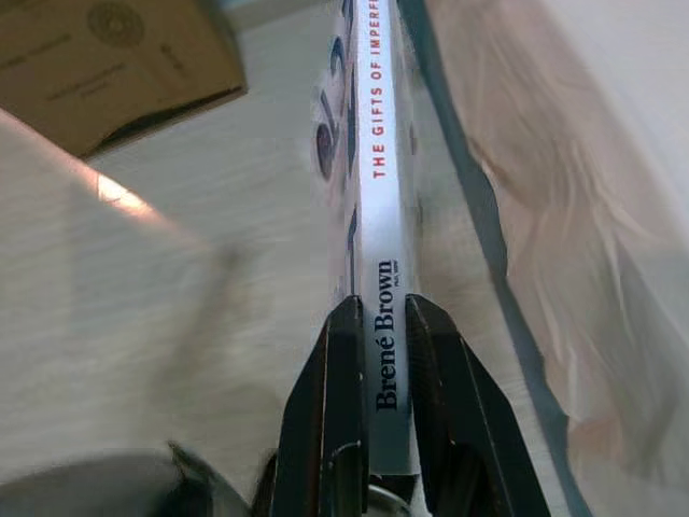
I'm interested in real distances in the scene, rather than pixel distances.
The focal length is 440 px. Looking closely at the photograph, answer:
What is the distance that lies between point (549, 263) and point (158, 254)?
2.614 feet

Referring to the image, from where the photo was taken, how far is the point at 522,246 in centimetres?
44.6

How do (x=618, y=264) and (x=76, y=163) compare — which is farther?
(x=76, y=163)

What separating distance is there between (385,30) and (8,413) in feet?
3.393

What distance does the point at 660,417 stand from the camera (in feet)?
0.917

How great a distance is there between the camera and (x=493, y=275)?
0.698m

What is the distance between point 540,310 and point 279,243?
0.532 metres

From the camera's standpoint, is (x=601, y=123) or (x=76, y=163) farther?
(x=76, y=163)

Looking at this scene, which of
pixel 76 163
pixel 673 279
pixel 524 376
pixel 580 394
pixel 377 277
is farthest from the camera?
pixel 76 163

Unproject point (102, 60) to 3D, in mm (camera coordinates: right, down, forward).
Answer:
(-465, -375, 834)

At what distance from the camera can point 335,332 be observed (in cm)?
8.6

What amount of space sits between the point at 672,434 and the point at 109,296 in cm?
94.3

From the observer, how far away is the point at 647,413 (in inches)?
11.51

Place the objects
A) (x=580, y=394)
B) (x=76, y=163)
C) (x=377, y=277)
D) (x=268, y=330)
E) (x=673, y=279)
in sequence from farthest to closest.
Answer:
(x=76, y=163) > (x=268, y=330) > (x=580, y=394) > (x=673, y=279) > (x=377, y=277)

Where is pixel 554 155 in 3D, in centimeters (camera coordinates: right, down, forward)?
(16.8, -7.8, 34.0)

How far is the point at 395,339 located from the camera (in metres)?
0.098

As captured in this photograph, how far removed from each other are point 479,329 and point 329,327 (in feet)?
2.058

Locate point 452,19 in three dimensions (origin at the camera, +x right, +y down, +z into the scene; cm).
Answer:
(12.8, -27.1, 49.7)

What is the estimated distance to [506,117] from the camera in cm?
41.6

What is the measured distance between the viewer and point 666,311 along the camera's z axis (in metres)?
0.249

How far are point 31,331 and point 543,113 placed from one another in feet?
3.361

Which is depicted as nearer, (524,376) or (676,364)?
(676,364)

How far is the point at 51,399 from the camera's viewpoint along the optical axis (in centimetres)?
83.3
